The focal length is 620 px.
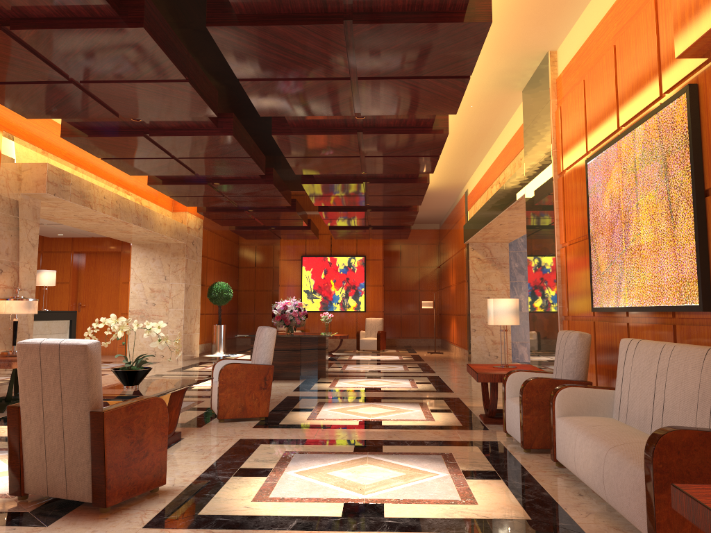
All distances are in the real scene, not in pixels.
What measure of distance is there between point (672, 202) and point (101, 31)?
438 centimetres

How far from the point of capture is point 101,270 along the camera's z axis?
639 inches

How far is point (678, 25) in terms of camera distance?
3.90 m

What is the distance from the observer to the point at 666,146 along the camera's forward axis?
4253 millimetres

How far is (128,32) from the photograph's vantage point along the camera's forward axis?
4.78 m

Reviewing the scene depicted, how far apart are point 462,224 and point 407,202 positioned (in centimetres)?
324

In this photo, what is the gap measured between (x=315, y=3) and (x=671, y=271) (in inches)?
124

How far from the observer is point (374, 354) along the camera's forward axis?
1637 centimetres

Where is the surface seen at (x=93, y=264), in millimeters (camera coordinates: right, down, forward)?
(-6922, 604, 16249)

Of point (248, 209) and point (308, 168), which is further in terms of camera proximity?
point (248, 209)

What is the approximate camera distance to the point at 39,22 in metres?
4.74

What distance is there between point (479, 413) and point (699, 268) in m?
3.63

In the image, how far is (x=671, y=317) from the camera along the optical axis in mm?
4303

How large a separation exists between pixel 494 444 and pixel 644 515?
2375 mm

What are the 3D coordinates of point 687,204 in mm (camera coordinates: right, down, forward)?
(2143, -242, 3968)

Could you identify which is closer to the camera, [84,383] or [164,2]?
[84,383]

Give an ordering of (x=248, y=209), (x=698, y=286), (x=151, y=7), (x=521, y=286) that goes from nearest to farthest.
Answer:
1. (x=698, y=286)
2. (x=151, y=7)
3. (x=248, y=209)
4. (x=521, y=286)

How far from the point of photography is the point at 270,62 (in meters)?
5.36

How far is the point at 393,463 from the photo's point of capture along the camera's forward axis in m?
4.58

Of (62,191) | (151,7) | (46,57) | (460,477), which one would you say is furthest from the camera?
(62,191)

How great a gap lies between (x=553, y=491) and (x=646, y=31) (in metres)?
3.42

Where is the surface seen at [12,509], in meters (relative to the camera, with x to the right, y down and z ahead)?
(-1.96, 1.53, 3.52)

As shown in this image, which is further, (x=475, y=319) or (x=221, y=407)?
(x=475, y=319)
